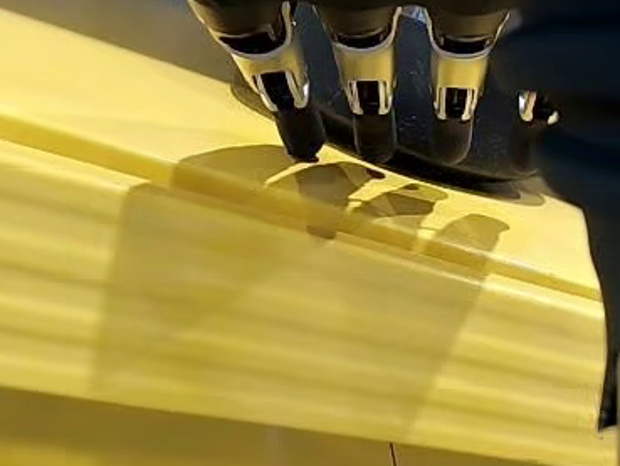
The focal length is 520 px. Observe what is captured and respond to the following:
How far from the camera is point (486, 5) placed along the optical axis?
0.293 feet

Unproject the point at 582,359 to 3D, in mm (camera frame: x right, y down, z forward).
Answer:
(70, 32, 124)

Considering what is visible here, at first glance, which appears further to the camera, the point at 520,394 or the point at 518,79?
the point at 520,394

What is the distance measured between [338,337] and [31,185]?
0.06 m

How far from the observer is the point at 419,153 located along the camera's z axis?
0.590 feet

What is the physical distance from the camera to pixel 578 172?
54 mm

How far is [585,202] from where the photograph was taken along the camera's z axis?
0.181ft

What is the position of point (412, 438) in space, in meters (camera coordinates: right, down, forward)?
(0.026, 0.053, 0.130)

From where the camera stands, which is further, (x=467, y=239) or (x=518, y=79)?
(x=467, y=239)

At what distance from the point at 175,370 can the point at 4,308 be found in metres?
0.03

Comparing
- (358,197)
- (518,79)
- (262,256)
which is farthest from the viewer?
(358,197)

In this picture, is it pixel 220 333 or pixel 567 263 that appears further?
pixel 567 263

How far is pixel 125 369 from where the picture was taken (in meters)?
0.12

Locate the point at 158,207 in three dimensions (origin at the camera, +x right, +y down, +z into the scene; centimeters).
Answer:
(-2.8, -0.4, 10.6)

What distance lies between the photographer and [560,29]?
0.170 feet

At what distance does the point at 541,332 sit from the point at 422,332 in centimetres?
3.1

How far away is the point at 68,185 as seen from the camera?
0.10m

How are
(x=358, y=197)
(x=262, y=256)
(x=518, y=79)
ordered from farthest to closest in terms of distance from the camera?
1. (x=358, y=197)
2. (x=262, y=256)
3. (x=518, y=79)

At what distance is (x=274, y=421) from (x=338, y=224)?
50mm

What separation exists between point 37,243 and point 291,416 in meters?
0.06

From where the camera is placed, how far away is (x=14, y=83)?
0.13m

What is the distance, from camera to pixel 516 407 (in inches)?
5.06
